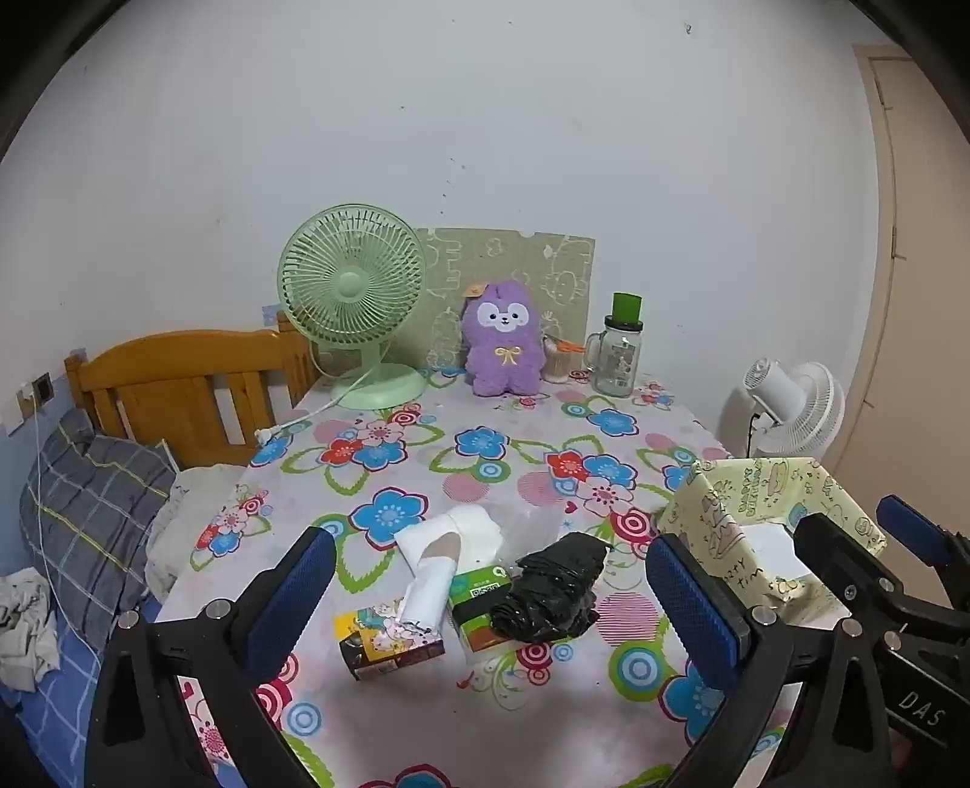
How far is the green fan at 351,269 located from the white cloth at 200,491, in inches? 18.0 inches
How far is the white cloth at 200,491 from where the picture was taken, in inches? 19.6 inches
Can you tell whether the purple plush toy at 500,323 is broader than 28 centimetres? no
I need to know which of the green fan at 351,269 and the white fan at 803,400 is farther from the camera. the white fan
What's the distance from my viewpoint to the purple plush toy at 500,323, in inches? 25.1 inches
